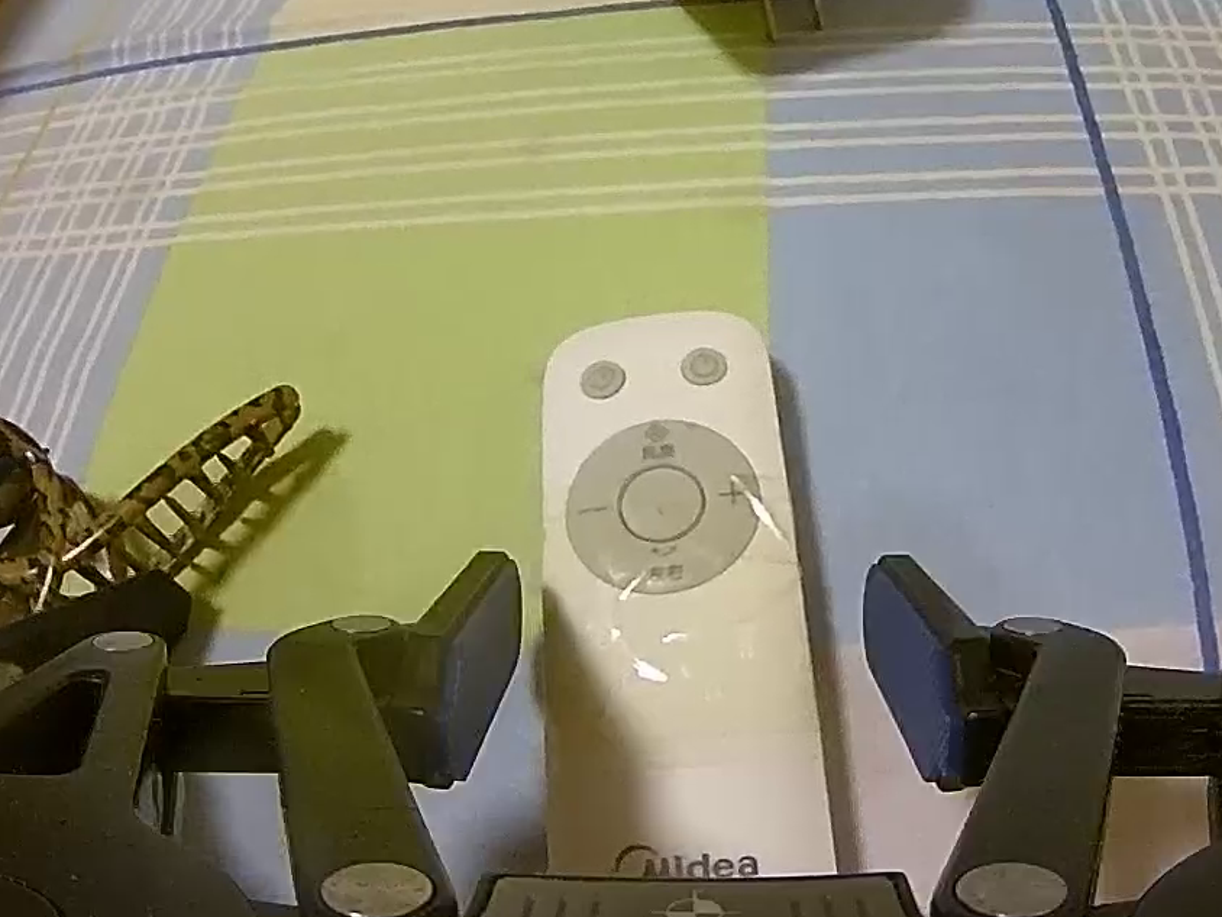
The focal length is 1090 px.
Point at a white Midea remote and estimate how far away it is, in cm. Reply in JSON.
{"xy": [682, 745], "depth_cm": 13.0}
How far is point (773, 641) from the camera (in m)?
0.137
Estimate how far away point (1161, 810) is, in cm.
13.5
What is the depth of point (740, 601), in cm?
14.1
